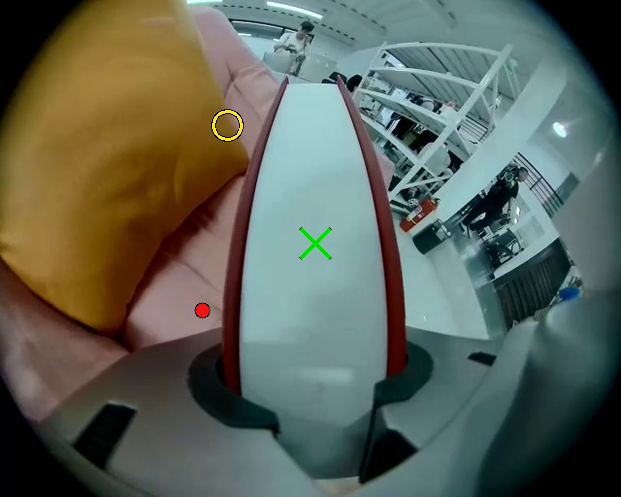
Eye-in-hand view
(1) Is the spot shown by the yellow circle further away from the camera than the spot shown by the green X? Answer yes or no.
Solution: Yes.
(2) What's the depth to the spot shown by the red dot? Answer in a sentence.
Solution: It's about 6.7 in away.
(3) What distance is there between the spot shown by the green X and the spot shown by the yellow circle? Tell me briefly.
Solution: approx 10.6 in
